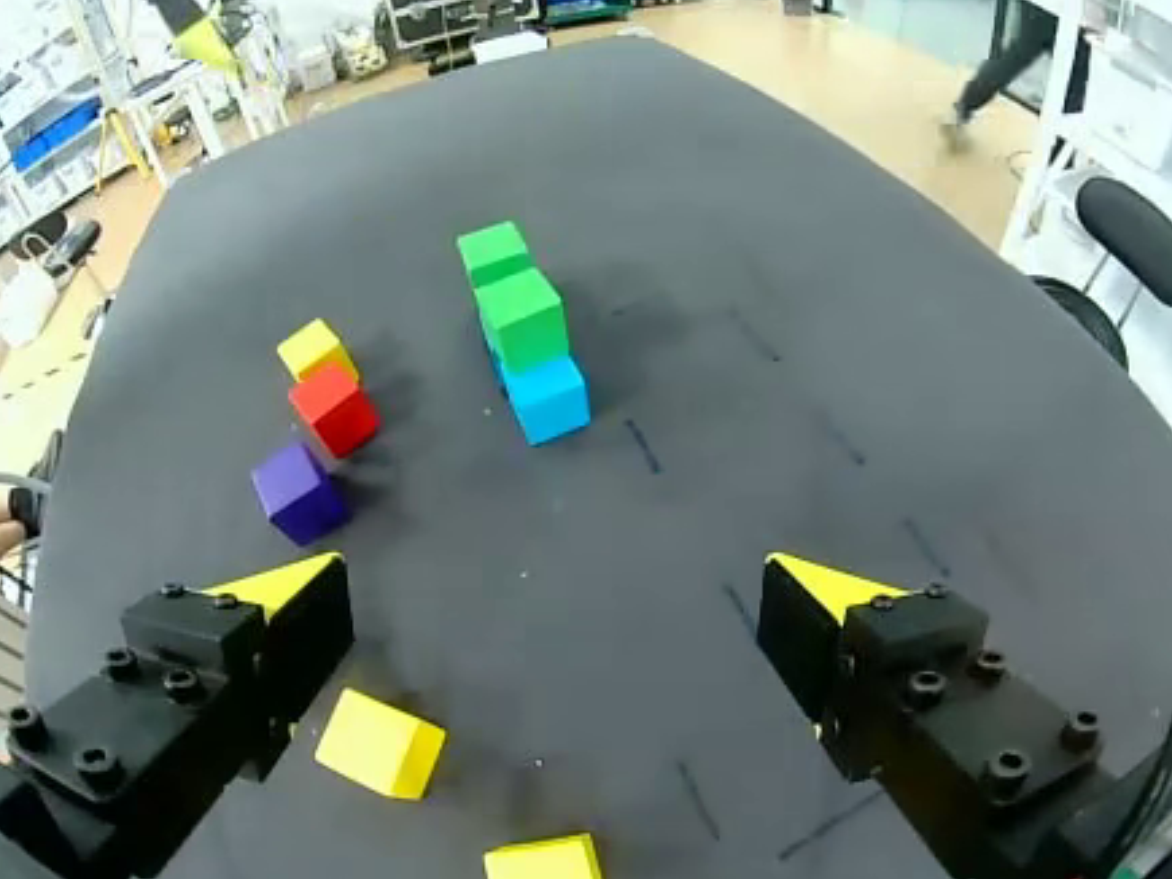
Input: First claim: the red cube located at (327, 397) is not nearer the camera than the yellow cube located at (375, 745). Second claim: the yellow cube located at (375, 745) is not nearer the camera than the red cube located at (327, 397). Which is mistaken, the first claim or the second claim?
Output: the second claim
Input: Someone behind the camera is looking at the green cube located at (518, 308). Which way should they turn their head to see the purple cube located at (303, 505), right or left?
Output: left
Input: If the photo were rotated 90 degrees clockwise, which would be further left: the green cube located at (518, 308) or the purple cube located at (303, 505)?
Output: the purple cube
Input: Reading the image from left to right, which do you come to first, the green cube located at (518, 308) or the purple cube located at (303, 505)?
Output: the purple cube
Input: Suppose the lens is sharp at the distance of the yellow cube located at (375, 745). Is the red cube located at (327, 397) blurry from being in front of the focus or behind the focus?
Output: behind the focus
